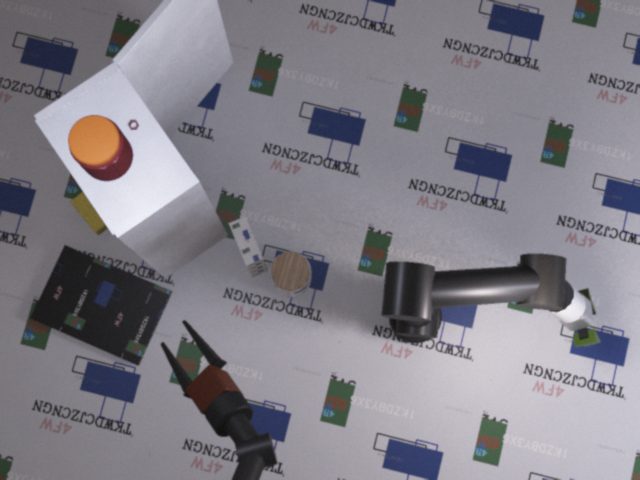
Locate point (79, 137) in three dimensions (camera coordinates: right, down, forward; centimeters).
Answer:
(-37.1, -15.8, 168.9)

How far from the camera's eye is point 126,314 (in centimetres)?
229.6

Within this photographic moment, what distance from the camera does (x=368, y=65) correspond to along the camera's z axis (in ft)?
7.859

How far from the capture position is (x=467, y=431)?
2271mm

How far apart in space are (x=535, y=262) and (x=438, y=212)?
43.1 centimetres

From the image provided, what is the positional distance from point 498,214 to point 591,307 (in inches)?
13.45

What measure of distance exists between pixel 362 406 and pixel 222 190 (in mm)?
547

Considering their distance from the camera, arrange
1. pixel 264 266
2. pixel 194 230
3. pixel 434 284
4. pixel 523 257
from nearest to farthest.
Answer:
pixel 434 284, pixel 523 257, pixel 194 230, pixel 264 266

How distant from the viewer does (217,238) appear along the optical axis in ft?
7.531

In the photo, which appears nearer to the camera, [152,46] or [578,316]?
[152,46]

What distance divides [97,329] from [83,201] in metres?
0.271

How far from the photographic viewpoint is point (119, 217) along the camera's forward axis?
178.9 cm

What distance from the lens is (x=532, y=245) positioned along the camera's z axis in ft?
7.650

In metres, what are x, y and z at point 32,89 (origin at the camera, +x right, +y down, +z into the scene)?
(-0.627, -0.328, 2.390)

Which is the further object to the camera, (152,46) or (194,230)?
(194,230)

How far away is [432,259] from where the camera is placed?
2.328 metres

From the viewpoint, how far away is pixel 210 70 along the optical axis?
2.290 metres
